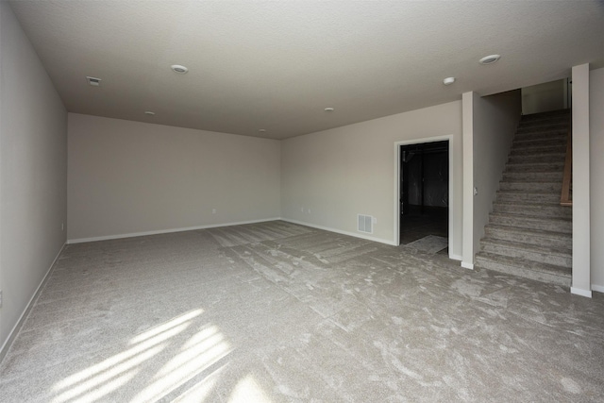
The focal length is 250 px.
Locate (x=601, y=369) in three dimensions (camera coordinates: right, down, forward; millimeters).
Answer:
(1971, 1105, 1674)

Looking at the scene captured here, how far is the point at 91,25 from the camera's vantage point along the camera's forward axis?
210 cm

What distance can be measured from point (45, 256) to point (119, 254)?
108cm

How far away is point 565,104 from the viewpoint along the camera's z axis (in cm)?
632

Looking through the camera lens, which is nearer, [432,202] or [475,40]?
[475,40]

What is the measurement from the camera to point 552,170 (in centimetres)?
407

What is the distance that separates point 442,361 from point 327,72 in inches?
115

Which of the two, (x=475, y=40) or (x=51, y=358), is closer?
(x=51, y=358)

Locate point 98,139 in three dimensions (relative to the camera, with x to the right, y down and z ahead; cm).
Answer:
(-408, -125, 511)

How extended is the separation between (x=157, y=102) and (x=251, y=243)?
114 inches

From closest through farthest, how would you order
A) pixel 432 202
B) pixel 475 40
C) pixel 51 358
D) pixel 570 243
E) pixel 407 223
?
pixel 51 358 → pixel 475 40 → pixel 570 243 → pixel 407 223 → pixel 432 202

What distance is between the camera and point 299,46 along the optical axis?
2.39 meters

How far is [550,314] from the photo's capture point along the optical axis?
234 centimetres

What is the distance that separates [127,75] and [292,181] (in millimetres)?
4833

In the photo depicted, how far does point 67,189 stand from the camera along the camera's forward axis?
4.82 metres

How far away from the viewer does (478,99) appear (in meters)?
3.73

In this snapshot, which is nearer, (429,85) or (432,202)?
(429,85)

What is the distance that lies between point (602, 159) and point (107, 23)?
16.7 feet

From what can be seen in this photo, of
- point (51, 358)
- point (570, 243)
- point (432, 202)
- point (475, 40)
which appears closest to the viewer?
point (51, 358)

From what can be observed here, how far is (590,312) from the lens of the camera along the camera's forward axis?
2369mm

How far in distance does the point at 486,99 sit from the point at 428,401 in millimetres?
4250

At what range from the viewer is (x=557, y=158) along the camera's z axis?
419 cm

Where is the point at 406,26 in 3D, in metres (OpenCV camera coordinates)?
(0.86, -1.44, 2.10)
